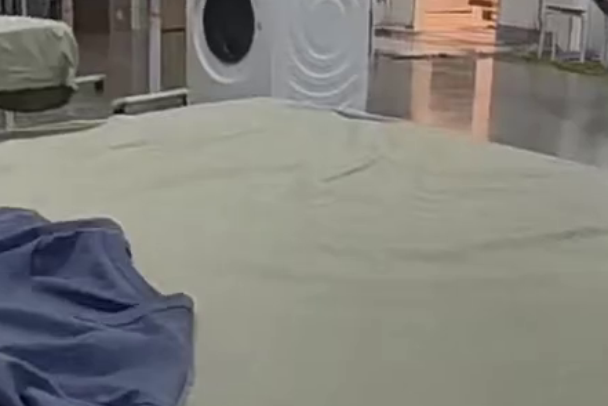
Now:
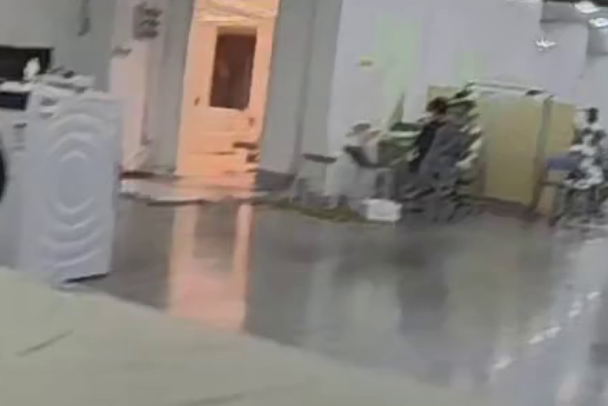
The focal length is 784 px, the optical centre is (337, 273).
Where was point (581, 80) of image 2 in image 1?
out of view
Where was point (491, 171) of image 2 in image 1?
out of view
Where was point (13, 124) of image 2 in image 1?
out of view
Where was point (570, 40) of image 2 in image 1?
out of view
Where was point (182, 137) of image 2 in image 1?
out of view
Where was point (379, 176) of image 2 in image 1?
out of view
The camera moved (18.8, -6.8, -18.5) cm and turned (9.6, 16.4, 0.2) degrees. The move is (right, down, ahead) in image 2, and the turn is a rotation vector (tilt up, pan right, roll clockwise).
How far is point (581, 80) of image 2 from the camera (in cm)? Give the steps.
Match in image 1: out of view, so can't triangulate
Depth ≈ 727.8 cm
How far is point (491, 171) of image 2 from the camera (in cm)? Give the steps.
Match in image 1: out of view, so can't triangulate
Depth ≈ 731.0 cm
